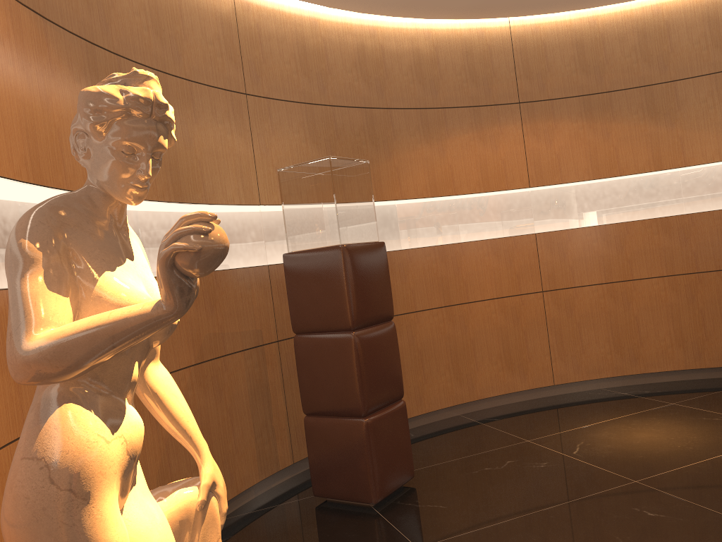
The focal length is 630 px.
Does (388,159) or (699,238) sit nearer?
(388,159)

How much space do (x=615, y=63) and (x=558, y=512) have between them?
158 inches

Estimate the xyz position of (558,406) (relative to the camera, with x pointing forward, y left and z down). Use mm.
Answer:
(5169, -1629, 1122)

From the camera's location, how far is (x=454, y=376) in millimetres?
5236

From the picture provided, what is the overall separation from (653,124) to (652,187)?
0.54 meters

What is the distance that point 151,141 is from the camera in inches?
50.1

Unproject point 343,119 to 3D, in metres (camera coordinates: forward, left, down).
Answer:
(4.82, 0.13, -1.16)

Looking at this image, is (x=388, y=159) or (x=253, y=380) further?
(x=388, y=159)

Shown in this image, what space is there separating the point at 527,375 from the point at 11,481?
4.85 meters

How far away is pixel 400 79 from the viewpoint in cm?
514

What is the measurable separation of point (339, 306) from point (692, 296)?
3.56 meters

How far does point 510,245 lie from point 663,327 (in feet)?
5.02

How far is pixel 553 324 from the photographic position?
5502 mm

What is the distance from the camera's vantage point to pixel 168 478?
3195 mm

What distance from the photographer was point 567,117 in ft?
18.1

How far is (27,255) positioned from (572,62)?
5.33m

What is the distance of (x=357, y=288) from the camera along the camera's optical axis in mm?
3514

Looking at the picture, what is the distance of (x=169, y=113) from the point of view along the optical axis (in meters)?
1.31

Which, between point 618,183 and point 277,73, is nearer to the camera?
point 277,73

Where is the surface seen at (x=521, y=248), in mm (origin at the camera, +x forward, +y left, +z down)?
(5464, -1402, -200)

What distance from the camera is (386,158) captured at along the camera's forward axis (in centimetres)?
503

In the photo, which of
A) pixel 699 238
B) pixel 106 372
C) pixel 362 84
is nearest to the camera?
pixel 106 372

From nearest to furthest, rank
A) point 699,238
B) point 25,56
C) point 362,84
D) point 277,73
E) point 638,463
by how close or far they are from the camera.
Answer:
1. point 25,56
2. point 638,463
3. point 277,73
4. point 362,84
5. point 699,238
